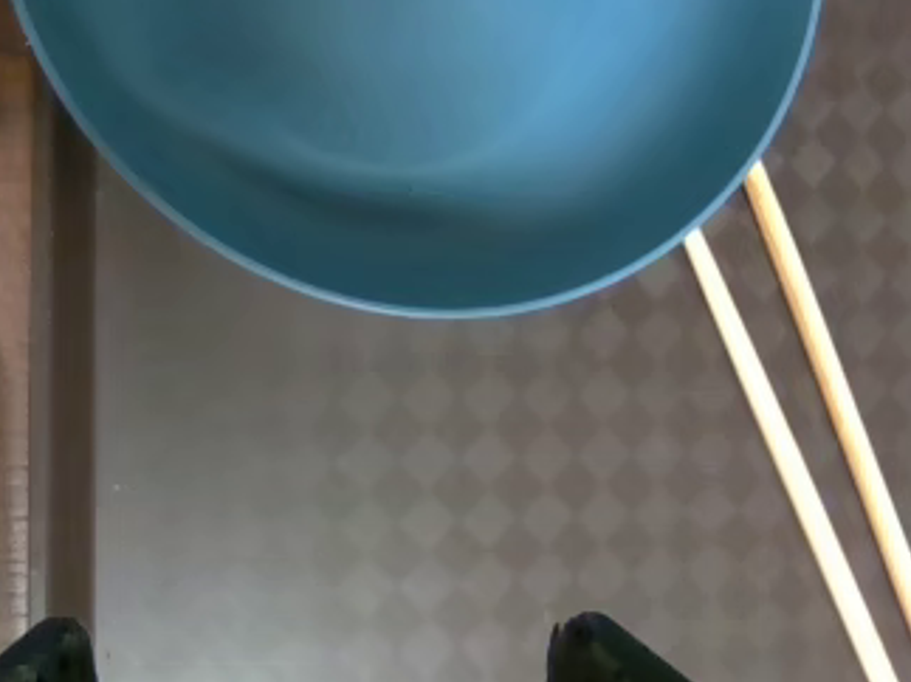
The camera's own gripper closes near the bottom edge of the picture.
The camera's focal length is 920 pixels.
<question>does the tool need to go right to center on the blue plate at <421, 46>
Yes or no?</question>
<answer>yes</answer>
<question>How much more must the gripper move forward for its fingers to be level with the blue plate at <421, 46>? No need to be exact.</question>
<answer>0.20 m</answer>
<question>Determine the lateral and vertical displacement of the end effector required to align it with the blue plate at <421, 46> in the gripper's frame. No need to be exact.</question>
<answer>0.03 m to the right and 0.03 m up</answer>
